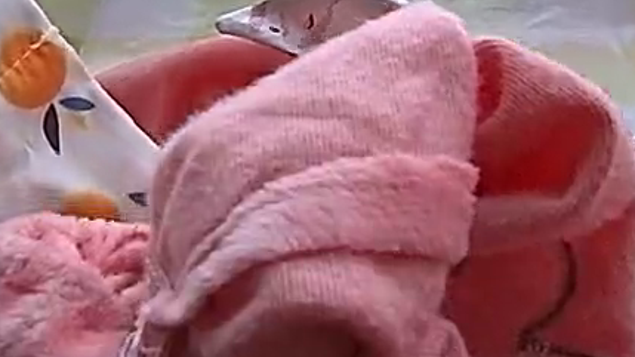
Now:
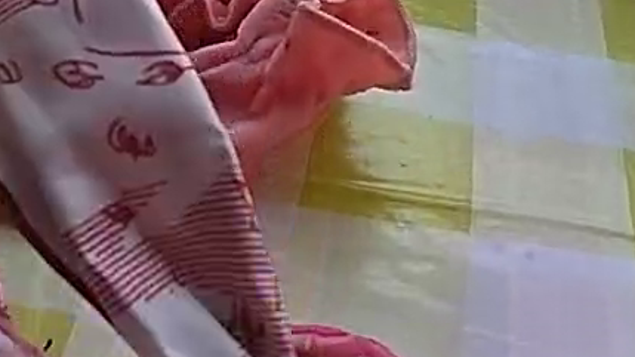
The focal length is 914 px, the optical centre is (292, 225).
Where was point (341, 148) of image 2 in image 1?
hidden
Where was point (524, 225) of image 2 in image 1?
hidden
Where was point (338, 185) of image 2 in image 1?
hidden
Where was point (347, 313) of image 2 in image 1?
out of view
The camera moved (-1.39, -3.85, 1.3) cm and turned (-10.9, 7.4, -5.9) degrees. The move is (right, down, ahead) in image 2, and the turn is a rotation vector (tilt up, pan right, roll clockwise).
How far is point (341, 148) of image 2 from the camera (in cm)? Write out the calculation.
Match in image 1: hidden, so can't triangulate
Estimated depth ≈ 31.1 cm
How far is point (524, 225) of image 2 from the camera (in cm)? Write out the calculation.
Match in image 1: hidden, so can't triangulate
Estimated depth ≈ 29.2 cm
